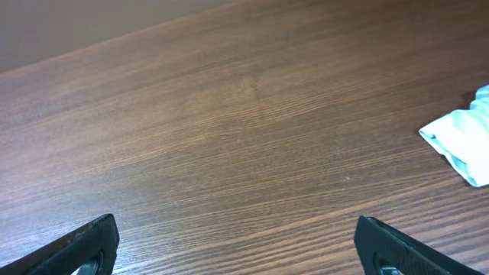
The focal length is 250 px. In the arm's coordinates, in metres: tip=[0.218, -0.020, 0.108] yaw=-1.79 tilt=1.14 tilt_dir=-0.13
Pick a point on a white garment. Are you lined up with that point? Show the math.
White garment: at (455, 134)
Where the gripper would land if lowered straight down: below the picture
Error right in the picture ≈ 0.173 m
Error up in the picture ≈ 0.110 m
Picture right, in the arm's axes = (cos(yaw), sin(yaw)) = (cos(-1.79), sin(-1.79)) = (-0.217, -0.976)
Picture up, in the arm's axes = (-sin(yaw), cos(yaw)) = (0.976, -0.217)
Move = error right × picture right + error up × picture up = 0.173 × (-0.217, -0.976) + 0.110 × (0.976, -0.217) = (0.070, -0.193) m
Target = tip + move = (0.218, -0.020) + (0.070, -0.193) = (0.288, -0.213) m
Length of the move = √(0.070² + (-0.193)²) = 0.205 m
Lined up (within 0.02 m)? 0.205 ≥ 0.02, so no
